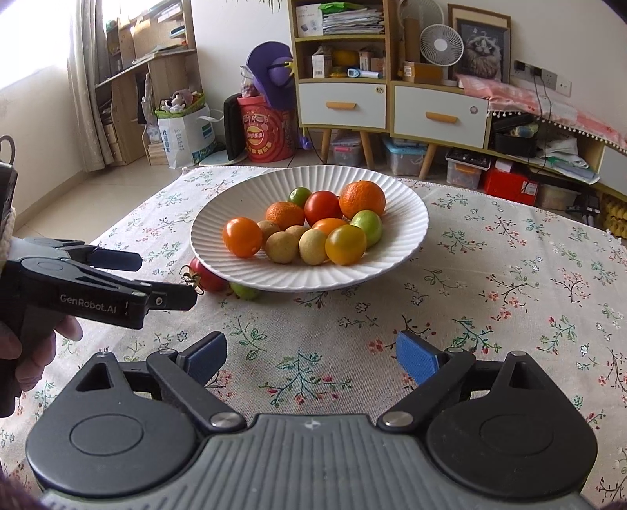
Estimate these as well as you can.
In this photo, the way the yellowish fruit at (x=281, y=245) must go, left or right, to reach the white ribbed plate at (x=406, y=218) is right.
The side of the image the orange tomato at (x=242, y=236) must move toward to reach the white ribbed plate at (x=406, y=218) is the right.
